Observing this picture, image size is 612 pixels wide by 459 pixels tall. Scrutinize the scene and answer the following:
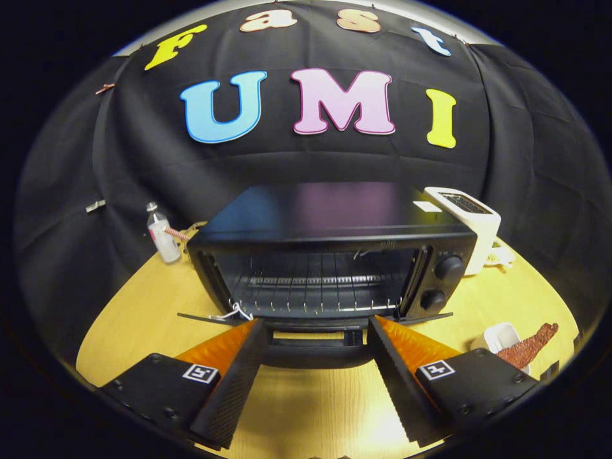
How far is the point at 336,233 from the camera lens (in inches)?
7.61

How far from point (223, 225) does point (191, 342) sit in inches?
8.78

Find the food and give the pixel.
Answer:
[528, 347]

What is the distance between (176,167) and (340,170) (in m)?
0.599

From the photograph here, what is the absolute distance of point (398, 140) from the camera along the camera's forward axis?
0.645 m

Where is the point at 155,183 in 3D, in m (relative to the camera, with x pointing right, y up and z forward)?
(-0.581, 0.211, 0.635)

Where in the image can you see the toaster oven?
[333,255]

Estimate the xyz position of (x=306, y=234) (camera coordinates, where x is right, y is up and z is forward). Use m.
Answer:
(0.000, -0.005, 0.196)

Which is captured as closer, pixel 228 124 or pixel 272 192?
pixel 272 192

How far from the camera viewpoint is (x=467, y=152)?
2.151 feet

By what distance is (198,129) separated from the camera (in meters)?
0.585

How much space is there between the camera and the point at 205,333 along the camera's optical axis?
0.866ft

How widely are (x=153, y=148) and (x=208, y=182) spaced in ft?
0.968

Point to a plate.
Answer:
(500, 336)

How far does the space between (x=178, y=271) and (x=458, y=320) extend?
1.924ft

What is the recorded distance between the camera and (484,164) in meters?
0.680

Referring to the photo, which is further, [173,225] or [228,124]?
[173,225]

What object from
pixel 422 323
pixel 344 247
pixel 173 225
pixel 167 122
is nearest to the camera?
pixel 344 247

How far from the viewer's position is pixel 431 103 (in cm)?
56.1

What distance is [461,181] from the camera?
2.362 feet
